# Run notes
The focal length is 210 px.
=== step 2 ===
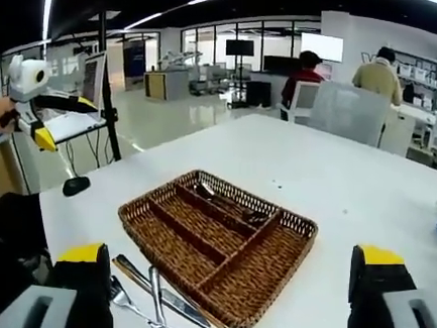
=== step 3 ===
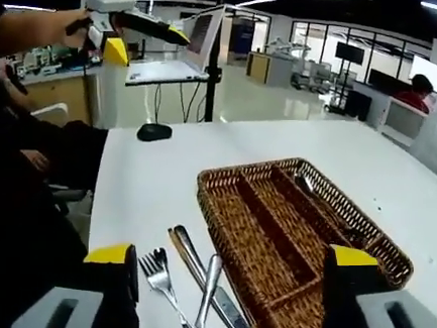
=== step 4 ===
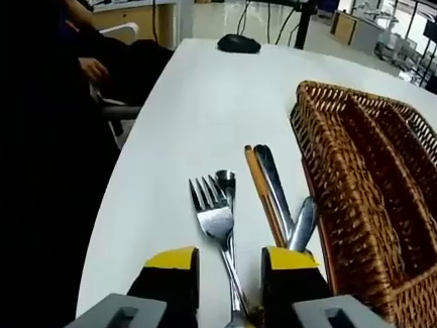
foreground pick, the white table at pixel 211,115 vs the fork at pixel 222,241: the fork
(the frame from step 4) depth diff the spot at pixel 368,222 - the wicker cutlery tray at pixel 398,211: -0.04m
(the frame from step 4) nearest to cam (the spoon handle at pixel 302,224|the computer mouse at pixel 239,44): the spoon handle
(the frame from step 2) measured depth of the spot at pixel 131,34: 5.42m
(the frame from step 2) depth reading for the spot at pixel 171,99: 5.18m
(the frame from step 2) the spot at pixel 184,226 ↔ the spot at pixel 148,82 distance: 5.77m
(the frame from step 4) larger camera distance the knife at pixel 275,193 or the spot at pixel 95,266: the knife at pixel 275,193
